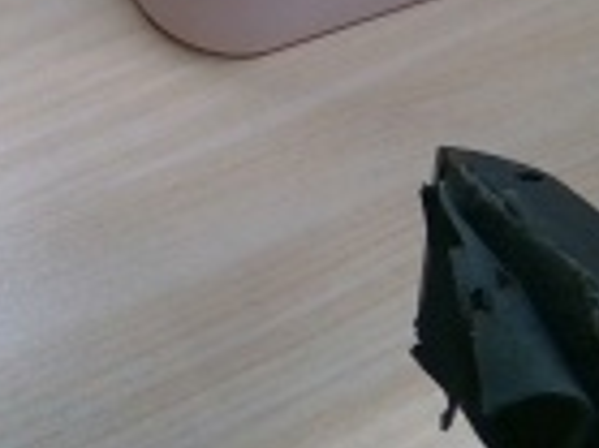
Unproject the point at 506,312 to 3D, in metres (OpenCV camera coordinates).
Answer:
(0.018, 0.008, 0.090)

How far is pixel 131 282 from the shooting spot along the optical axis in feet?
0.525

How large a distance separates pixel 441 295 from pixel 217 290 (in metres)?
0.069

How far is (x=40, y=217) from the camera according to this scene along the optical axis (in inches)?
6.31

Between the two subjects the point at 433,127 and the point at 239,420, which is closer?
the point at 239,420

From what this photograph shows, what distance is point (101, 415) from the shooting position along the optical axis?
147 mm

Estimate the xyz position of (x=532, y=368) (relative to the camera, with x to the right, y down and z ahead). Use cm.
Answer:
(1.9, 1.2, 8.4)

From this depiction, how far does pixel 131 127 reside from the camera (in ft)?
0.579

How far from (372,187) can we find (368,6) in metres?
0.042

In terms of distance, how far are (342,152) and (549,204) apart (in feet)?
0.315

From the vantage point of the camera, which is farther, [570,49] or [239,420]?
[570,49]

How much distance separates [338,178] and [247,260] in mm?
28

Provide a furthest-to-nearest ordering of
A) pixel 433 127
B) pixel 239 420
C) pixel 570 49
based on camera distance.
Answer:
pixel 570 49
pixel 433 127
pixel 239 420

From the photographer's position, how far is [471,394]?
9.2 cm

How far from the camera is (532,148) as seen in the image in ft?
0.671

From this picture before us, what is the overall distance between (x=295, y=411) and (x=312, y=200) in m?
0.042

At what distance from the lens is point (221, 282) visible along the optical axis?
0.545 ft

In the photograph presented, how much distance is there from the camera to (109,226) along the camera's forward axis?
0.539ft

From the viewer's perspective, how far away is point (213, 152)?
0.179 meters

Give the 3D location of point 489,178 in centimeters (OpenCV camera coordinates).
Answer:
(1.9, -0.5, 10.1)

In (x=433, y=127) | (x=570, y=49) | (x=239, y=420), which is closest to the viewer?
(x=239, y=420)
